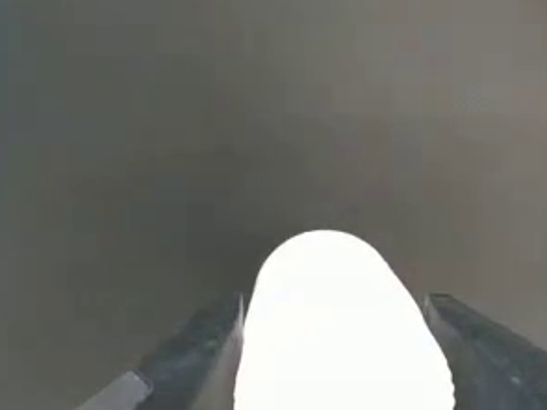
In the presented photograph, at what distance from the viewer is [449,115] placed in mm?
152

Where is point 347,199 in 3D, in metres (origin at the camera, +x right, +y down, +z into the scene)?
(0.019, -0.001, 0.153)

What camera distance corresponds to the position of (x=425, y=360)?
87 mm

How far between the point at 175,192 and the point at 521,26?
0.096m

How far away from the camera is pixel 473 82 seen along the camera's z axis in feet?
0.497

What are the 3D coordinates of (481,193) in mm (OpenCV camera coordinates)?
(54, -3, 155)

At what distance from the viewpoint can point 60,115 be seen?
0.147m

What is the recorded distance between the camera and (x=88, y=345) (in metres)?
0.154

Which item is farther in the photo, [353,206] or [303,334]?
[353,206]

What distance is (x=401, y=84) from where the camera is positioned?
151 millimetres

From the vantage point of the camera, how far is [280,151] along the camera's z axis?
15.1cm

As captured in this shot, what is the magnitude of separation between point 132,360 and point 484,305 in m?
0.094

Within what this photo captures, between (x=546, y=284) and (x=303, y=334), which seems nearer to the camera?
(x=303, y=334)

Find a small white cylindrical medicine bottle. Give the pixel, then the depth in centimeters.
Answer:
(342, 368), 8.8 centimeters

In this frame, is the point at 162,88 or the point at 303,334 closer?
the point at 303,334

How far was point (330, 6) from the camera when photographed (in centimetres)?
14.7

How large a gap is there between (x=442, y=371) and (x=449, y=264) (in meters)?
0.073
